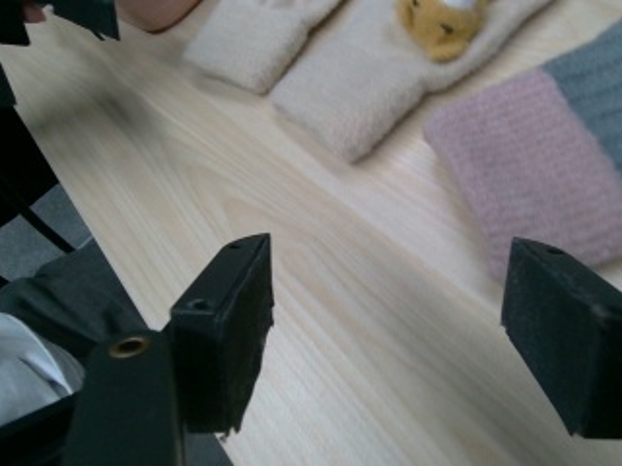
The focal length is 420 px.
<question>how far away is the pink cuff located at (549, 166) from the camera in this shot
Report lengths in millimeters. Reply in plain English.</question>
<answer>Around 144 mm.</answer>
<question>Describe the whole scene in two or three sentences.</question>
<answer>A black gripper with two jaws is held over a light wood-grain tabletop. Cream and pink-and-grey knitted items lie towards the top and right, one of the cream ones with a small orange animal face on it. Dark and pale fabric can be seen beyond the table's edge at the lower left.</answer>
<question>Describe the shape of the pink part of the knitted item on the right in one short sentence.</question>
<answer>It is roughly rectangular with softly rounded corners.</answer>
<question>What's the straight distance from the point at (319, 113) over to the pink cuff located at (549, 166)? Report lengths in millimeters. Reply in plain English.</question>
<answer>About 115 mm apart.</answer>
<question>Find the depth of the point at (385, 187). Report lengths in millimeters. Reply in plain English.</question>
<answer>Its depth is about 189 mm.</answer>
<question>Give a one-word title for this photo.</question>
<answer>Knitwear</answer>
